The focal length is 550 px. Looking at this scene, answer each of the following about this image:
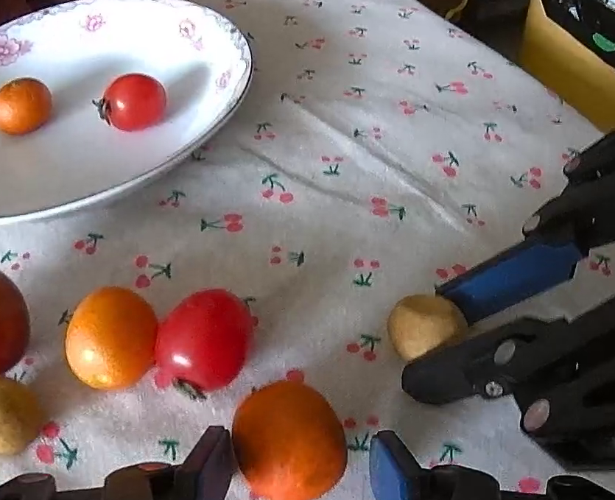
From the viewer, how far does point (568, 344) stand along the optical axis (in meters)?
0.112

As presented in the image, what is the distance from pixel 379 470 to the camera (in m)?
0.126

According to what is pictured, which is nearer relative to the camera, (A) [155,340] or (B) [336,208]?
(A) [155,340]

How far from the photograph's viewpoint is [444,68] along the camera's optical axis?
0.306 m

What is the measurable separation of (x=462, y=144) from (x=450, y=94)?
0.045 meters

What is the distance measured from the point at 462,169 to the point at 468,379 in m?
0.129

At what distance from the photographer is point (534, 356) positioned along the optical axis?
0.395ft

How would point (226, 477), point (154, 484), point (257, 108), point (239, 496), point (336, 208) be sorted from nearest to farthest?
point (154, 484)
point (226, 477)
point (239, 496)
point (336, 208)
point (257, 108)

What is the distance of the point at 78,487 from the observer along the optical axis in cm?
15.1

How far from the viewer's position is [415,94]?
11.36 inches

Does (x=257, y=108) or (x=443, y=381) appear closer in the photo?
(x=443, y=381)

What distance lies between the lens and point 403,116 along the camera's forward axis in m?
0.273

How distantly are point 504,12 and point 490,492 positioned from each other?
80.8 cm

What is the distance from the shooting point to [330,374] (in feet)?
0.600

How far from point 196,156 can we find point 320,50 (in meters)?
0.115

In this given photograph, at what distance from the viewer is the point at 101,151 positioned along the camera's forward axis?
0.241m

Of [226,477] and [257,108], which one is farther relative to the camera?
[257,108]

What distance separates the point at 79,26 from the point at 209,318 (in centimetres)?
22.5

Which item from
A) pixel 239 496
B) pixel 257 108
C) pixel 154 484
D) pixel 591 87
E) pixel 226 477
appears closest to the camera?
pixel 154 484

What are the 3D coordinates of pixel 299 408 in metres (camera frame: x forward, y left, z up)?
(0.143, 0.002, -0.042)

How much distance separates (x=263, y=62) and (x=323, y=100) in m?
0.050

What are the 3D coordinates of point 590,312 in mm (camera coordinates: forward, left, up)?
(112, -64, -13)

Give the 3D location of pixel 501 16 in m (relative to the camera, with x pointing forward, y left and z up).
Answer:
(0.736, -0.288, 0.357)
